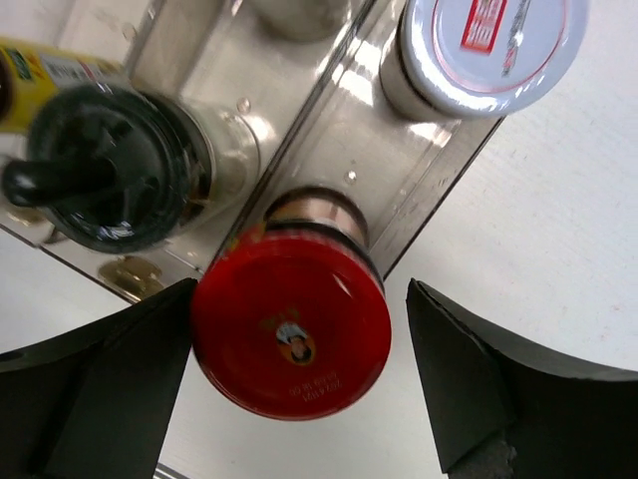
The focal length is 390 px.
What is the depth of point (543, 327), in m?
0.265
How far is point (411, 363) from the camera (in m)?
0.278
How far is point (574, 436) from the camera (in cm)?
5.6
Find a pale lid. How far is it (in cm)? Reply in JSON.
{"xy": [481, 57], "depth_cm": 13.5}
